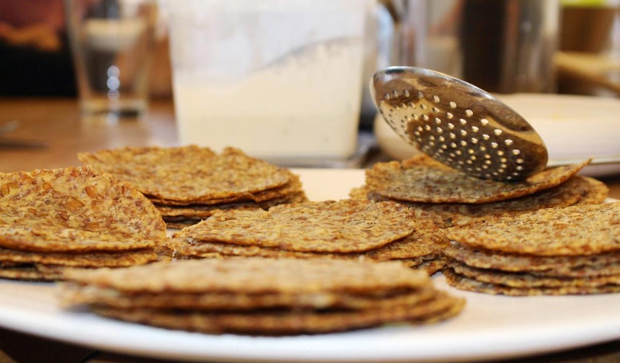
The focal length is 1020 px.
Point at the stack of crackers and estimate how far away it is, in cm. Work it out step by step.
Pixel: (264, 295)
Edge pixels: (65, 291), (462, 301)
Size in pixels = sqrt((462 - 65)^2 + (301 - 291)^2) = 397 px
True size: about 12.5 cm
Depth = focal length * true size / size in pixels = 1020 * 12.5 / 397 = 32.1 cm
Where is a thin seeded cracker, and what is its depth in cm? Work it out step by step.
Pixel: (241, 299)
Edge pixels: (64, 299), (430, 299)
Size in pixels = 430 - 64 = 366 px
True size: about 11.4 cm
Depth = focal length * true size / size in pixels = 1020 * 11.4 / 366 = 31.8 cm
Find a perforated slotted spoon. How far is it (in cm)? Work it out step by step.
Pixel: (458, 124)
Edge pixels: (371, 79), (545, 166)
Size in pixels = sqrt((545 - 371)^2 + (166 - 79)^2) = 195 px
True size: about 9.2 cm
Depth = focal length * true size / size in pixels = 1020 * 9.2 / 195 = 48.1 cm
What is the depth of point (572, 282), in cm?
37.5
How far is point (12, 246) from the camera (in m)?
0.380
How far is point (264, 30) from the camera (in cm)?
63.6
